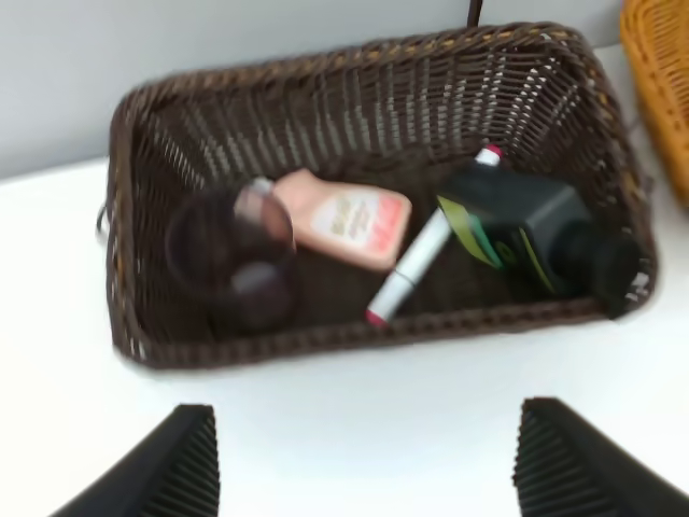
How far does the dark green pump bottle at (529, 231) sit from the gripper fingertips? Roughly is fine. 0.24 m
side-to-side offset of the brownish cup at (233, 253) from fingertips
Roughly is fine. 0.08 m to the left
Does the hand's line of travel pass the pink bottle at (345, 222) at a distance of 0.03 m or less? no
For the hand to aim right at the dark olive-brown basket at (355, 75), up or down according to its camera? up
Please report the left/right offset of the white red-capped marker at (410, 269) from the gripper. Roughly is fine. 0.04 m to the right
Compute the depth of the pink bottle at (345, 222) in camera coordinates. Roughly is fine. 0.43 m
